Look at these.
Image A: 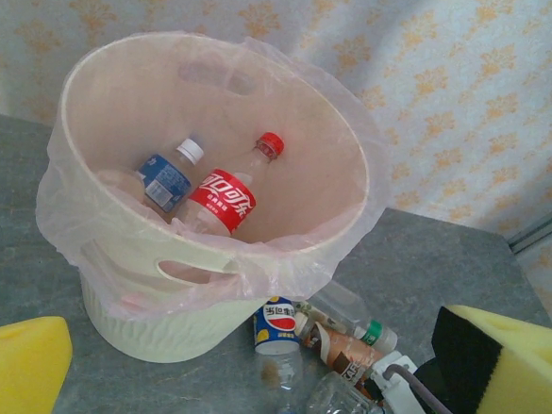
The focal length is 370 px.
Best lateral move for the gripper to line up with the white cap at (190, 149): left.
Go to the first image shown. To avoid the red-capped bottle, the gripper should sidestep right.
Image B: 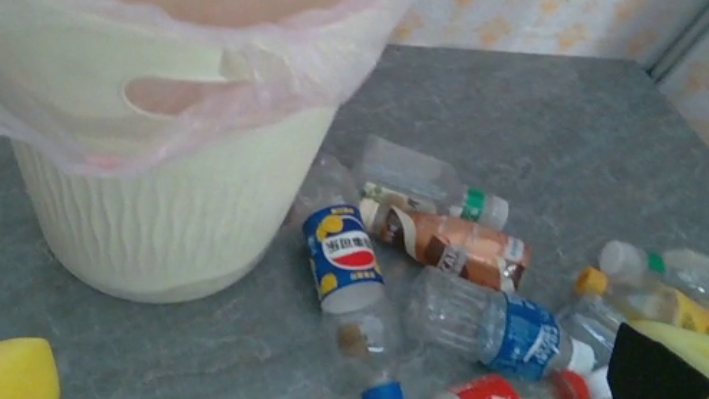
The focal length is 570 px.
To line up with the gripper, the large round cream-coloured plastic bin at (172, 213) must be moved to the right in this image.
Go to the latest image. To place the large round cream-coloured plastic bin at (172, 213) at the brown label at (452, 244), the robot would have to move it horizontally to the right in the image.
